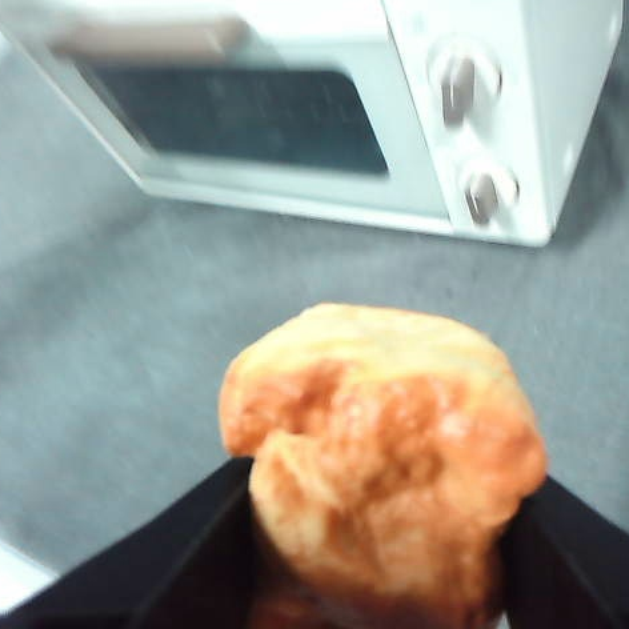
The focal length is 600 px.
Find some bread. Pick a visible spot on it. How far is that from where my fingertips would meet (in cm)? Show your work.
Where the fingertips would meet: pixel (379, 451), depth ≈ 12.3 cm
Bread: pixel (384, 444), depth ≈ 8.1 cm
Ahead = object depth − fingertip depth = 8.1 − 12.3 = -4.2 cm
Right of the fingertips ≈ 0.0 cm
Down from the fingertips ≈ -1.1 cm
Total distance = √(ahead² + right² + down²) = √((-4.2)² + 0.0² + (-1.1)²) = 4.3 cm
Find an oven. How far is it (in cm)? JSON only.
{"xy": [339, 109], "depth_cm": 35.3}
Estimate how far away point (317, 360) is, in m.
0.090
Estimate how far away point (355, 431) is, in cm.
8.2
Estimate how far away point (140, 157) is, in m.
0.501
